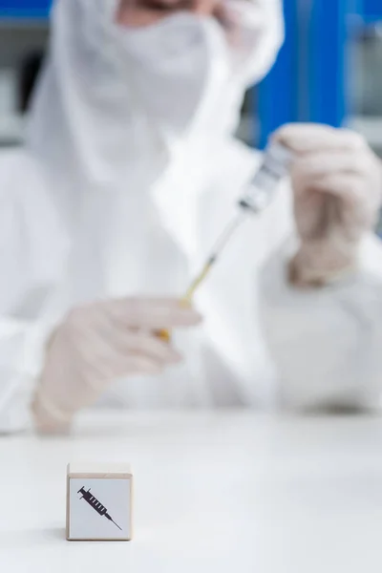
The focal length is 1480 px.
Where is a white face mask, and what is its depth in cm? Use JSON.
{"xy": [180, 73], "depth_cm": 120.2}
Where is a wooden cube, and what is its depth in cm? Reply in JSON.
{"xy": [98, 502], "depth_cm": 69.4}
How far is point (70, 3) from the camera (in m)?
1.280
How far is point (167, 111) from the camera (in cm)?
123.4
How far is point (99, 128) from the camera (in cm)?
125.3
